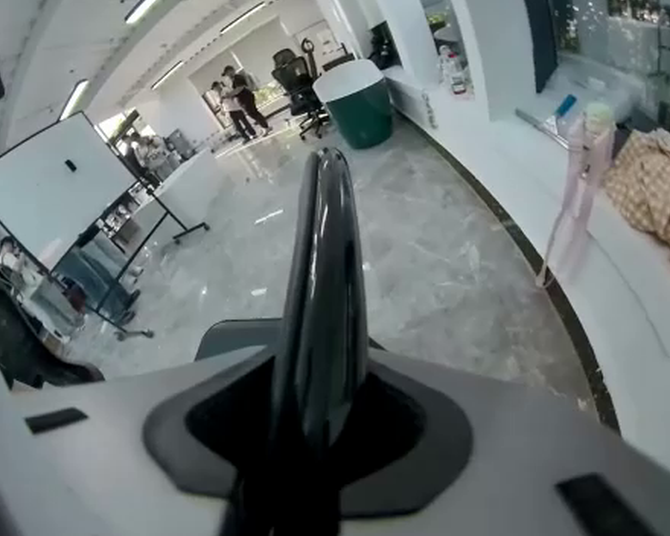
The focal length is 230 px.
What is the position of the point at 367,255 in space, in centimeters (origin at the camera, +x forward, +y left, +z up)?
(114.3, -16.3, 6.2)

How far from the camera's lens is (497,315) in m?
0.738

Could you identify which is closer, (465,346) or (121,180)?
(465,346)

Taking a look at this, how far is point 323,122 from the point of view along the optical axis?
2738 millimetres

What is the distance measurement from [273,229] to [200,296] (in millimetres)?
734

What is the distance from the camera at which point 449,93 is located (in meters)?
0.923

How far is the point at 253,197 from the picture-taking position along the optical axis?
2231mm

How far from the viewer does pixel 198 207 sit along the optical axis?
2.431 m

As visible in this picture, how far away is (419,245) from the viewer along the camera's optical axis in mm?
1051

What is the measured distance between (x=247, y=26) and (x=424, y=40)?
13.841ft

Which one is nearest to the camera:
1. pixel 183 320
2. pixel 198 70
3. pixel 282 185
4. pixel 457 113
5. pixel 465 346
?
pixel 465 346

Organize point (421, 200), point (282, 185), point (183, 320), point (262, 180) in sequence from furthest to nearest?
point (262, 180) > point (282, 185) > point (183, 320) > point (421, 200)

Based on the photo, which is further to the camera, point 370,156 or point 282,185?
point 282,185

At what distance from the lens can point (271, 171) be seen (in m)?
2.509

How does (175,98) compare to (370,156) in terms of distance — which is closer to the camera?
(370,156)

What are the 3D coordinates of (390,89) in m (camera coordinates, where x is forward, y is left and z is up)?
(1.889, -0.611, 1.761)

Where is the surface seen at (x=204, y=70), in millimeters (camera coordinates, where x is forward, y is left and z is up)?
(3145, 2551, 3932)

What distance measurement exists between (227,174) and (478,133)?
3659mm

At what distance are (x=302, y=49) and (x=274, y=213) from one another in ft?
7.172

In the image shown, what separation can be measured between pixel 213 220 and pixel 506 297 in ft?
8.430

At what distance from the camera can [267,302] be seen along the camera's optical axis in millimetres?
1208

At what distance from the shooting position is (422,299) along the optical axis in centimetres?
89.6

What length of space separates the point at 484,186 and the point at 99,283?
356.3 cm
